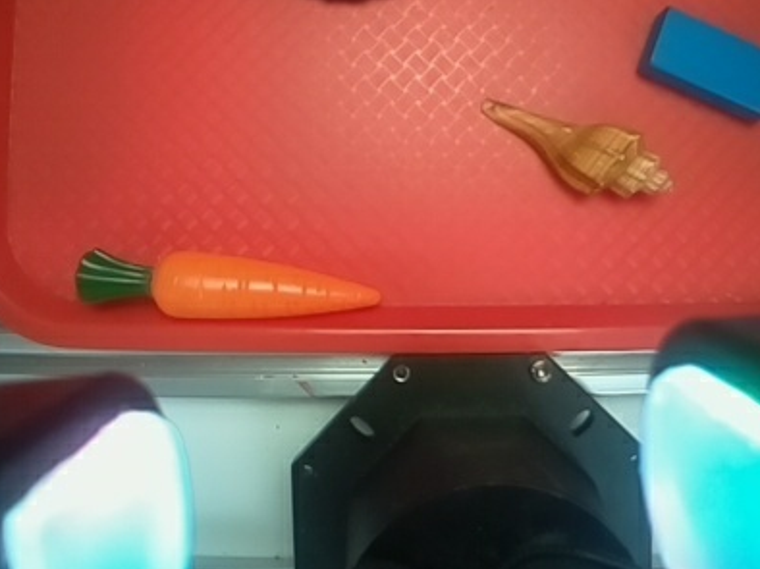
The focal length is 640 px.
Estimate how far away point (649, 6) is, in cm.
28.7
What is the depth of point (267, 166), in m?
0.28
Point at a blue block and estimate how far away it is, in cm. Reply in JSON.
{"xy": [716, 64], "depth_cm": 27.7}
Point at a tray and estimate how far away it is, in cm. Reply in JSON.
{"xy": [12, 6], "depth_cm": 28.4}
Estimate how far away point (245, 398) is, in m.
0.28
